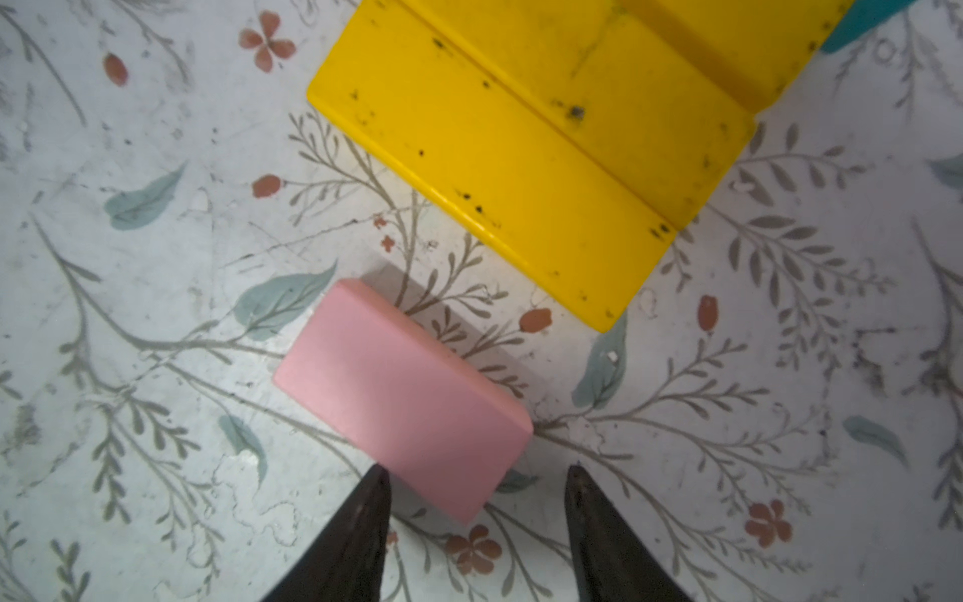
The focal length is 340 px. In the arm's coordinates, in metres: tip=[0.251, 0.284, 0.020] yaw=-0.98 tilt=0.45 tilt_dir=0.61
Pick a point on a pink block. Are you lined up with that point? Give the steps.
Pink block: pixel (436, 423)
Spot straight below the gripper: (479, 490)
Offset right in the picture ≈ -0.010 m
Offset up in the picture ≈ 0.022 m
Picture right, in the arm's axes = (cos(yaw), sin(yaw)) = (cos(-0.98), sin(-0.98)) = (0.557, -0.830)
Picture up, in the arm's axes = (-sin(yaw), cos(yaw)) = (0.830, 0.557)
Move = offset right · picture right + offset up · picture up = -0.010 · (0.557, -0.830) + 0.022 · (0.830, 0.557) = (0.013, 0.021) m
Target = tip + move = (0.251, 0.284) + (0.013, 0.021) = (0.264, 0.305) m
Length of the move = √(0.013² + 0.021²) = 0.025 m
Lined up (within 0.02 m)? 0.025 ≥ 0.02, so no
